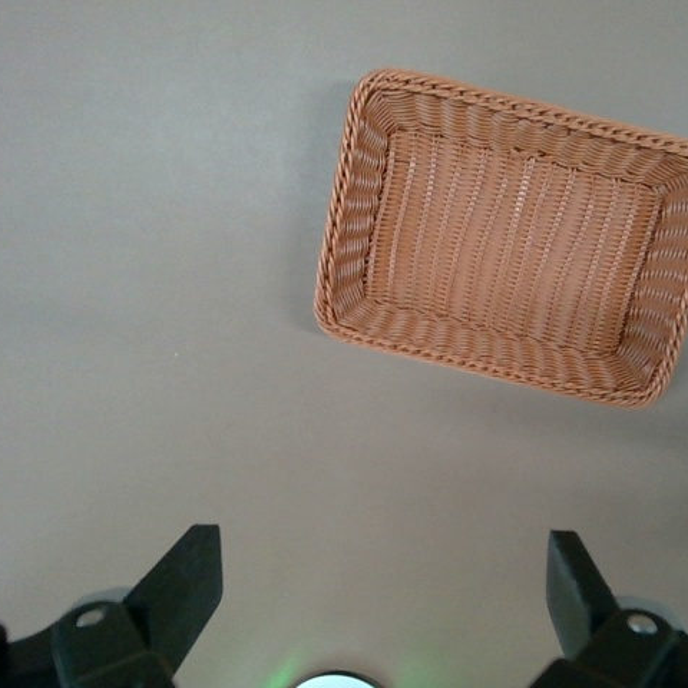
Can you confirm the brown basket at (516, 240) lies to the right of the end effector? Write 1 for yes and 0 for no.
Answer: 1
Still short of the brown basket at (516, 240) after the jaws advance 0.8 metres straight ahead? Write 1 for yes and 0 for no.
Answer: 0
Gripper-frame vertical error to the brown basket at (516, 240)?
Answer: up by 0.138 metres
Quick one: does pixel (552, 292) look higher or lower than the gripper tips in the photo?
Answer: higher
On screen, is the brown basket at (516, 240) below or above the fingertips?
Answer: above
